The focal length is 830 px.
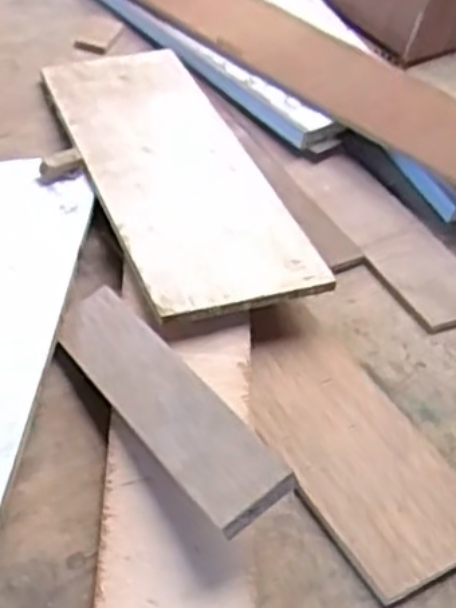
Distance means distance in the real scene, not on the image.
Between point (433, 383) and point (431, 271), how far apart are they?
14.2 centimetres

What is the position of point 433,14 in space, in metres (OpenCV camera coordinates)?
(0.250, -0.352, 1.123)

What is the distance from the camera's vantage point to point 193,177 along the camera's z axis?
2.825 feet

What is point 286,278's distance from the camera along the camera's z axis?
753 mm

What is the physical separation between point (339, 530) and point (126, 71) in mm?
626

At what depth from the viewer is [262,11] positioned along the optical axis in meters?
1.156

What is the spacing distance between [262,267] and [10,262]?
0.240 m

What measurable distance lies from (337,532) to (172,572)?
13.7cm

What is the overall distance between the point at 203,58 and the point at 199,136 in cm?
18.6

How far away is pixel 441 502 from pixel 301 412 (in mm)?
135

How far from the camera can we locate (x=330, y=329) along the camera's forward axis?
0.803 metres

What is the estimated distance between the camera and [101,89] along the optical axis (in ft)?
3.261

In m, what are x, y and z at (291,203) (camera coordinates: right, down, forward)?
(0.066, -0.104, 0.915)

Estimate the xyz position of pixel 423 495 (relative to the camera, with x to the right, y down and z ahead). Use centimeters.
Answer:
(15.8, 15.6, 68.1)

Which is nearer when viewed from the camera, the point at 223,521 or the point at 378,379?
the point at 223,521

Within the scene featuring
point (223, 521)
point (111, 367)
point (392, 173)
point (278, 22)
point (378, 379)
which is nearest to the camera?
point (223, 521)

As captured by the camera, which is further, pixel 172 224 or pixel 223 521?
pixel 172 224

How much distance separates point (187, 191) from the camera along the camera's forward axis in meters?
0.846

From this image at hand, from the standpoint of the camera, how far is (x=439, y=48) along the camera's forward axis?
46.56 inches

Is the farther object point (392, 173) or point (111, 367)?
point (392, 173)

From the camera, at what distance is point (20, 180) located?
86.7cm

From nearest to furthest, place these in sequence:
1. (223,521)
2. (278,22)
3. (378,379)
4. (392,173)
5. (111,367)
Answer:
(223,521)
(111,367)
(378,379)
(392,173)
(278,22)

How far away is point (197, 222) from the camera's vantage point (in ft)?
2.644
